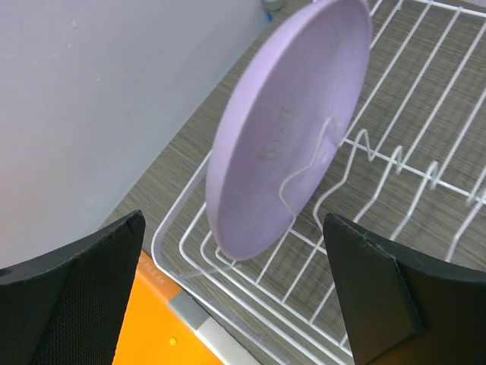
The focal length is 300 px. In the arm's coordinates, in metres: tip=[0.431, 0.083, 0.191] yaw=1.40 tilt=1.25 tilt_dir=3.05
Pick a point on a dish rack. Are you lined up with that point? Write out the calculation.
Dish rack: at (395, 163)
Where the gripper would land if lowered vertically: (279, 258)
Gap right in the picture ≈ 0.121 m
Gap up in the picture ≈ 0.087 m
Picture right, in the arm's axes = (cos(yaw), sin(yaw)) = (cos(1.40), sin(1.40)) = (0.170, 0.985)
Picture up, in the arm's axes = (-sin(yaw), cos(yaw)) = (-0.985, 0.170)
Move = gap right * picture right + gap up * picture up = 0.121 * (0.170, 0.985) + 0.087 * (-0.985, 0.170) = (-0.065, 0.134) m
New position = tip + move = (0.431, 0.083) + (-0.065, 0.134) = (0.366, 0.217) m
Length of the move = sqrt((-0.065)^2 + 0.134^2) = 0.149 m
Lined up (within 0.02 m)? 0.149 >= 0.02, so no
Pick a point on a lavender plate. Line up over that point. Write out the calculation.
Lavender plate: at (281, 137)
Where the gripper would land if lowered vertically: (279, 258)
Gap right in the picture ≈ 0.019 m
Gap up in the picture ≈ 0.080 m
Picture right, in the arm's axes = (cos(yaw), sin(yaw)) = (cos(1.40), sin(1.40)) = (0.170, 0.985)
Picture up, in the arm's axes = (-sin(yaw), cos(yaw)) = (-0.985, 0.170)
Move = gap right * picture right + gap up * picture up = 0.019 * (0.170, 0.985) + 0.080 * (-0.985, 0.170) = (-0.076, 0.032) m
New position = tip + move = (0.431, 0.083) + (-0.076, 0.032) = (0.355, 0.115) m
Length of the move = sqrt((-0.076)^2 + 0.032^2) = 0.082 m
Lined up to begin with (within 0.02 m)? 0.082 >= 0.02, so no
